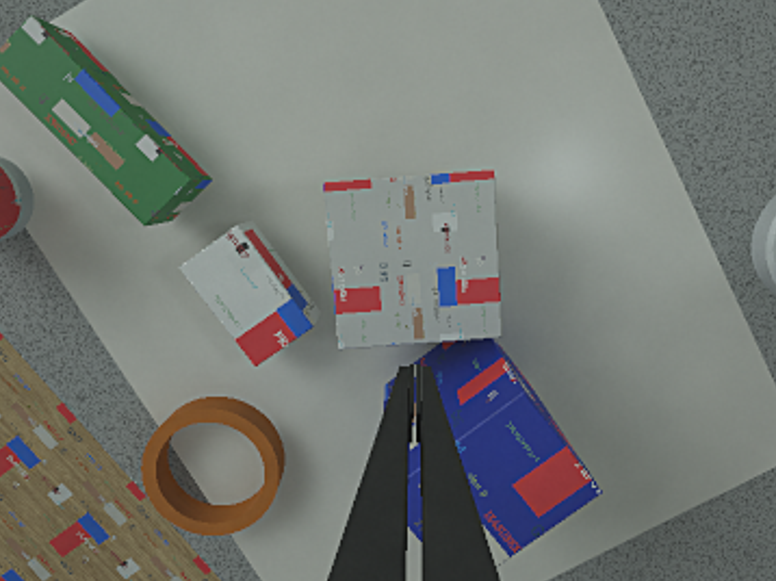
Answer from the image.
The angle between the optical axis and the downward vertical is 10 deg.
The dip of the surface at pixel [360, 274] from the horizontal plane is 0 deg.
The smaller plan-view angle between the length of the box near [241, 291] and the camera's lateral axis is 55 deg.
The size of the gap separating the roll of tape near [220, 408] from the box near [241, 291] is 4 cm.
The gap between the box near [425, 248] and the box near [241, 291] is 2 cm.
